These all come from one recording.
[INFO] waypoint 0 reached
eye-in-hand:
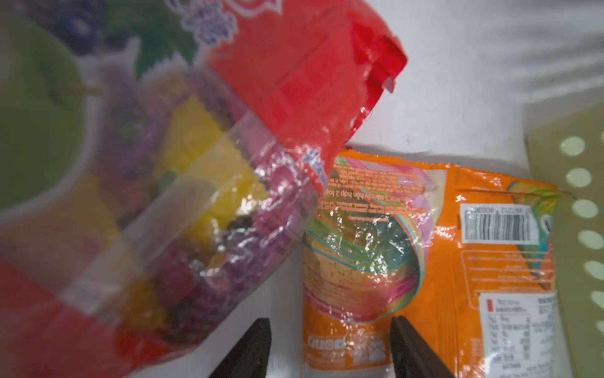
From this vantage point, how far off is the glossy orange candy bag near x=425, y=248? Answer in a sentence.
The image puts the glossy orange candy bag near x=425, y=248 at a depth of 9.9 cm.
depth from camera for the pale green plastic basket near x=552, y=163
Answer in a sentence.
From where the picture was taken, the pale green plastic basket near x=552, y=163 is about 11.3 cm away.
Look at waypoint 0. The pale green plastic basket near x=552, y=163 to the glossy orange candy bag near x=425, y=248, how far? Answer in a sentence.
The pale green plastic basket near x=552, y=163 and the glossy orange candy bag near x=425, y=248 sit about 8.6 cm from each other.
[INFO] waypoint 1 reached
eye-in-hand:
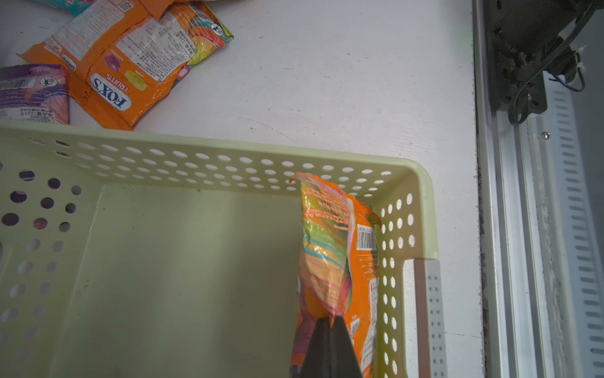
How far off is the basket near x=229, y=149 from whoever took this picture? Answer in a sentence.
The estimated depth of the basket near x=229, y=149 from the camera is 14.4 cm.
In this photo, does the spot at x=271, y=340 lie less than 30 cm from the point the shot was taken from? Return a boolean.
True
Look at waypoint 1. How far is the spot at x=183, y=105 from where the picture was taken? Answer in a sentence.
In camera coordinates, the spot at x=183, y=105 has a depth of 23.5 cm.
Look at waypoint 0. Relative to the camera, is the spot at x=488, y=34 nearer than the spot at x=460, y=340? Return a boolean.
False
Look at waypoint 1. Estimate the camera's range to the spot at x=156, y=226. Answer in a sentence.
The spot at x=156, y=226 has a depth from the camera of 20.2 cm.
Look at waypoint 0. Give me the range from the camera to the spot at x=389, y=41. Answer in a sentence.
The spot at x=389, y=41 lies at roughly 6.6 cm from the camera.
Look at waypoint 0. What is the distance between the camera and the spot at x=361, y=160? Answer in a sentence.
The camera sees the spot at x=361, y=160 at a depth of 10.1 cm.
